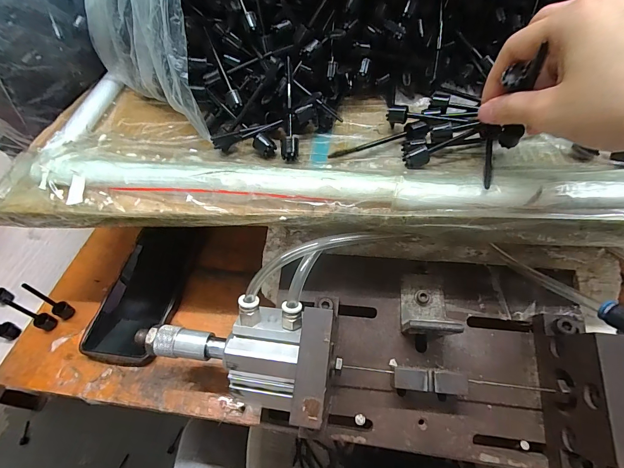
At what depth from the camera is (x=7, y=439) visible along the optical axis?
92.7cm

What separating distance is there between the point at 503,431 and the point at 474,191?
0.178 m

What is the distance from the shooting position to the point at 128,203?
10.24 inches

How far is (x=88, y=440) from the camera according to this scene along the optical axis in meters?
0.907

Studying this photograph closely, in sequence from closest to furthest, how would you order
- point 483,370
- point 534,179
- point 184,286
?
point 534,179 < point 483,370 < point 184,286

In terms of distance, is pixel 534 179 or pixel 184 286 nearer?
pixel 534 179

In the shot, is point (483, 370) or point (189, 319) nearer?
point (483, 370)

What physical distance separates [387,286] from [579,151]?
0.178 meters

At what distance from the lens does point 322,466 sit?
485 mm

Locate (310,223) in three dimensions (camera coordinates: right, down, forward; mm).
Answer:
(-1, -8, 239)

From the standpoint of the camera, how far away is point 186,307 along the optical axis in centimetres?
35.0

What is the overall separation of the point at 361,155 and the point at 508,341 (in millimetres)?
190

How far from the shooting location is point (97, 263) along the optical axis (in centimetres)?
39.6

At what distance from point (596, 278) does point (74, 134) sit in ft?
1.581

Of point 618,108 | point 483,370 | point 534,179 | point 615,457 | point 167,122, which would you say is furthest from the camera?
point 167,122

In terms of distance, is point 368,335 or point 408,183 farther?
point 368,335

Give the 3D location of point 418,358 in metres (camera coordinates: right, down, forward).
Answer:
(0.085, 0.100, 0.263)

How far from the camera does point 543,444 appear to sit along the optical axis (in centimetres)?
23.6

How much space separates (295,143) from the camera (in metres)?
0.266

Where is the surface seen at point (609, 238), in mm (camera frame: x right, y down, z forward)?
(194, 3, 213)

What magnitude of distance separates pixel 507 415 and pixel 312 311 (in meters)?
0.169

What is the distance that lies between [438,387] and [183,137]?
0.293 m

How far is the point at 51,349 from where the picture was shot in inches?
13.04
